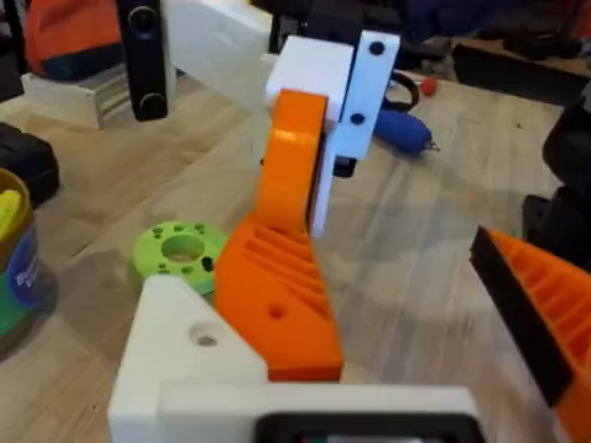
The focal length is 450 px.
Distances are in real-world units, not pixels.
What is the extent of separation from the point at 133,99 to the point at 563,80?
170.8 centimetres

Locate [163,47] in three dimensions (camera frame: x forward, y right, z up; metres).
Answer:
(0.311, -0.093, 0.123)

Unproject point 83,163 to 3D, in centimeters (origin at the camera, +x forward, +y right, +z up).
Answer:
(51.7, -25.2, 6.9)

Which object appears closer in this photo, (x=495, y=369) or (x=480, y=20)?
(x=480, y=20)

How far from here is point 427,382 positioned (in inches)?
13.36

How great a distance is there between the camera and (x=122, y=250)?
1.335 feet

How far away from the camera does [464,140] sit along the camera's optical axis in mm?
699

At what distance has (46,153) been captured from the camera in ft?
1.395

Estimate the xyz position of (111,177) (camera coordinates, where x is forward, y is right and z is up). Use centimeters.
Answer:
(50.1, -21.1, 5.0)

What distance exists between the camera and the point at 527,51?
6.052 ft

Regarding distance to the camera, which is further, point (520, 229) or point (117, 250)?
point (520, 229)

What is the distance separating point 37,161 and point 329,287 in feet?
0.994

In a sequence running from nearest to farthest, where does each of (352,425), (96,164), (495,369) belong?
(352,425)
(495,369)
(96,164)

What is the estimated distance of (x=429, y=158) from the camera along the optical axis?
25.03 inches

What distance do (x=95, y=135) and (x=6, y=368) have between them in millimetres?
353

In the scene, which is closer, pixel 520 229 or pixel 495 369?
pixel 495 369

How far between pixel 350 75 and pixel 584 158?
0.850 feet

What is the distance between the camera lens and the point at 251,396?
0.084m

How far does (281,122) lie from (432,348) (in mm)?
277

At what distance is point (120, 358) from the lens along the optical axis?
12.48 inches

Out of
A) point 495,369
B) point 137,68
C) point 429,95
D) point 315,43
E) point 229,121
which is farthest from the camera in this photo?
point 429,95

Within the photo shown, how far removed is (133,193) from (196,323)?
0.407 meters

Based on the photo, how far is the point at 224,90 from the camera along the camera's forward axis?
286mm
